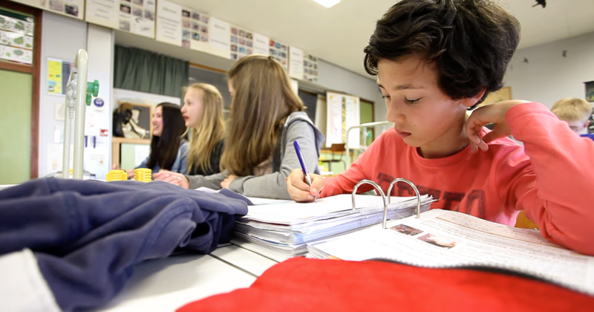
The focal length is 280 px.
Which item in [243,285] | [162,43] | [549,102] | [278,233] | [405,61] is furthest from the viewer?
[549,102]

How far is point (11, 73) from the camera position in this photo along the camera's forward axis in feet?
7.48

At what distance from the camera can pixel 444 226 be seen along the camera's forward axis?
0.41m

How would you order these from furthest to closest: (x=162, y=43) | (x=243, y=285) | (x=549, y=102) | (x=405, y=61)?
(x=549, y=102)
(x=162, y=43)
(x=405, y=61)
(x=243, y=285)

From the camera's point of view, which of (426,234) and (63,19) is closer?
(426,234)

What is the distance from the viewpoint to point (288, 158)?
0.98m

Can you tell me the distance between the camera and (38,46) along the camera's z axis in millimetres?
2369

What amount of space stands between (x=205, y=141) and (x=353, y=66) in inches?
162

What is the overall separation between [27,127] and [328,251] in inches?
122

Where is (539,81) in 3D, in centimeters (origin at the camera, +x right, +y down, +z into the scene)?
(347, -107, 394)

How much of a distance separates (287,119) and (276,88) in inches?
6.4

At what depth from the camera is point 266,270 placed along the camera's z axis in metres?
0.27

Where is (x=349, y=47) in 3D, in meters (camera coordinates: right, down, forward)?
(0.82, -1.70, 4.32)

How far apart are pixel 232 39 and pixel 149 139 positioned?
5.34ft

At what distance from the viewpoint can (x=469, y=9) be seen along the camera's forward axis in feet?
1.79

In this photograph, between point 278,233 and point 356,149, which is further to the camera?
point 356,149

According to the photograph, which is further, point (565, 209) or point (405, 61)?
point (405, 61)

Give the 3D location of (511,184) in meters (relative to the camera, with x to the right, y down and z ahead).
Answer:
(0.44, 0.06, 0.57)

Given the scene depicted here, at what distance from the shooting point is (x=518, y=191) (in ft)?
1.80

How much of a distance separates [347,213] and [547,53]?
5.15 metres

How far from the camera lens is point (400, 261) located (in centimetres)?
28

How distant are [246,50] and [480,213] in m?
3.61

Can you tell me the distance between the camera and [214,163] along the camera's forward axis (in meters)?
1.56
